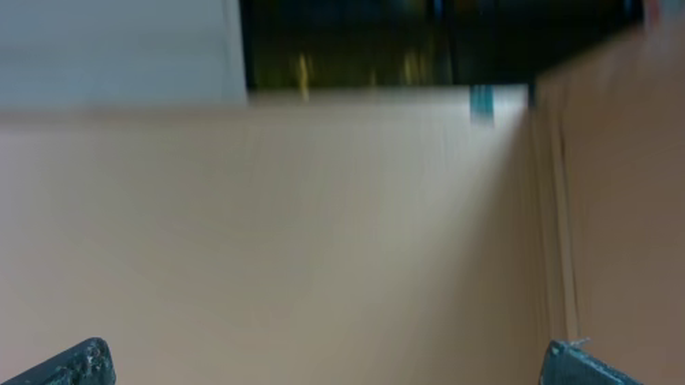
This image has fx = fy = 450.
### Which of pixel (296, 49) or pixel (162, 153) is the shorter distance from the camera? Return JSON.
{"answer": "pixel (162, 153)"}

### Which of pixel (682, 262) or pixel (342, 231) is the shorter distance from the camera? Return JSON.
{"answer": "pixel (682, 262)"}

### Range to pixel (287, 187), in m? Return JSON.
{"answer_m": 0.777}

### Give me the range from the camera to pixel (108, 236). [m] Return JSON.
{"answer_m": 0.716}

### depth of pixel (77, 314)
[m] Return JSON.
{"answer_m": 0.701}

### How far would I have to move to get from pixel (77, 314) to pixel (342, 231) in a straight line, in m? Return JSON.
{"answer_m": 0.461}

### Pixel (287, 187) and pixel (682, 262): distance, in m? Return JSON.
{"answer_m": 0.591}

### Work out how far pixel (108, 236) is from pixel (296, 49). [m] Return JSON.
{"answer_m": 2.028}

